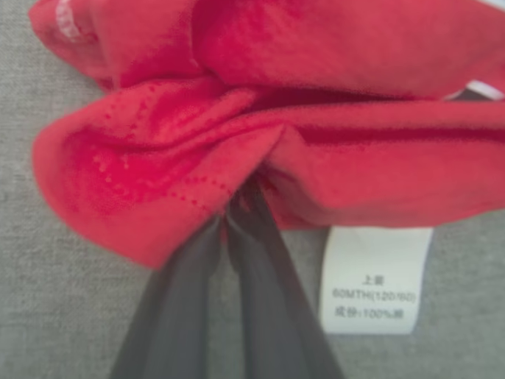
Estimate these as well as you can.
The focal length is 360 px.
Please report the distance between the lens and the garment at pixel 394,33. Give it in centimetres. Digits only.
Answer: 6.8
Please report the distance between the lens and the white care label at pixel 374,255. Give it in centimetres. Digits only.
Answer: 10.0
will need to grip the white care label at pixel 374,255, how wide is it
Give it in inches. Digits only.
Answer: 1.1
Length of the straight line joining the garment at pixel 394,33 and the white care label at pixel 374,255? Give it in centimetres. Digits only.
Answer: 6.2
